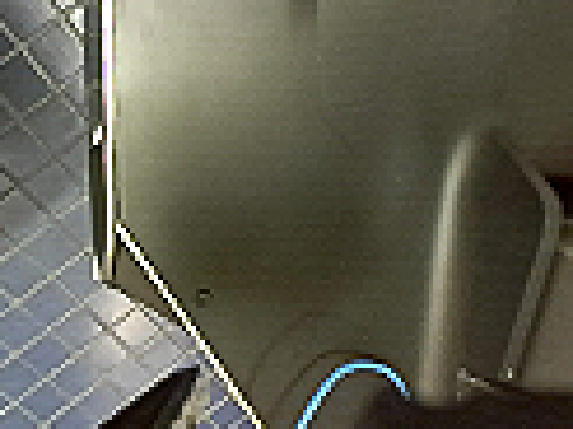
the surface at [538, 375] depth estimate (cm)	24.5
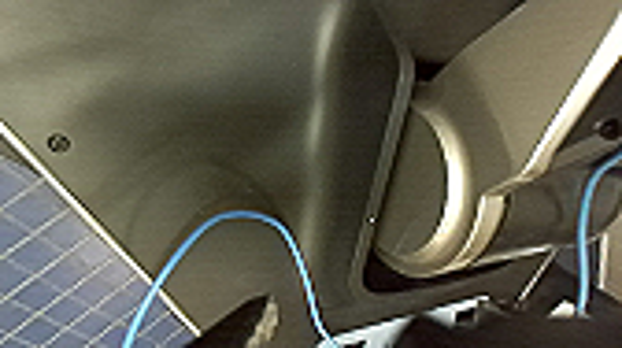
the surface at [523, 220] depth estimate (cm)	18.5
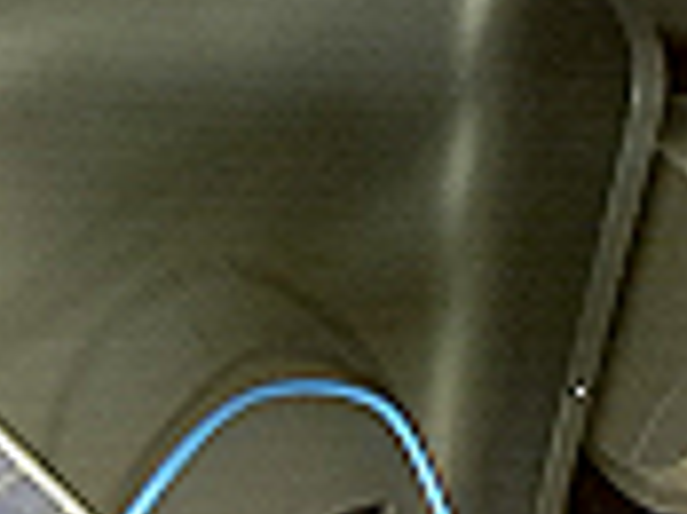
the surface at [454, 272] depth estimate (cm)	21.8
